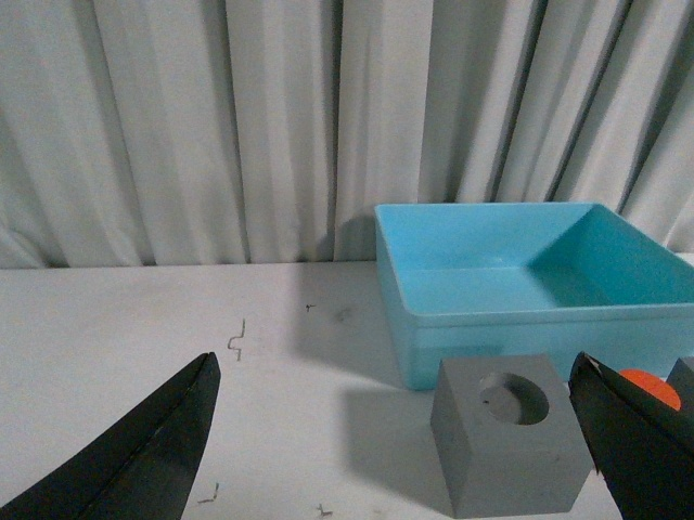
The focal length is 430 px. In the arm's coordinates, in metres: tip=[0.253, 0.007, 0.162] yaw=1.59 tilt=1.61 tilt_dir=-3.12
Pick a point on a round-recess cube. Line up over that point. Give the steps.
Round-recess cube: pixel (510, 446)
Going straight down, the gripper lands: below the picture
Gap right in the picture ≈ 0.106 m
Gap up in the picture ≈ 0.115 m
Picture right, in the arm's axes = (cos(yaw), sin(yaw)) = (cos(1.59), sin(1.59)) = (-0.019, 1.000)
Picture up, in the arm's axes = (-sin(yaw), cos(yaw)) = (-1.000, -0.019)
Move = gap right * picture right + gap up * picture up = 0.106 * (-0.019, 1.000) + 0.115 * (-1.000, -0.019) = (-0.117, 0.104) m
New position = tip + move = (0.253, 0.007) + (-0.117, 0.104) = (0.136, 0.111) m
Distance to move = sqrt((-0.117)^2 + 0.104^2) = 0.157 m
Lined up already (within 0.02 m)? 0.157 >= 0.02, so no
